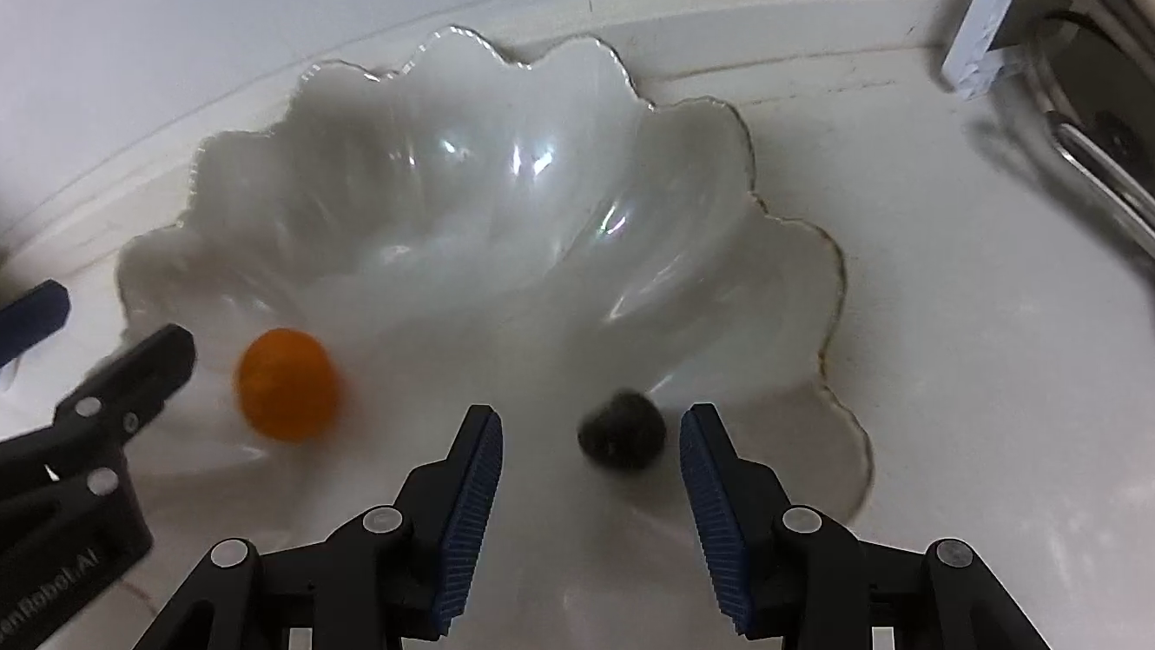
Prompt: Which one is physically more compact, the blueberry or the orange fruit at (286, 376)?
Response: the blueberry

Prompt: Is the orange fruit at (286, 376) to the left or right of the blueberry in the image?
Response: left

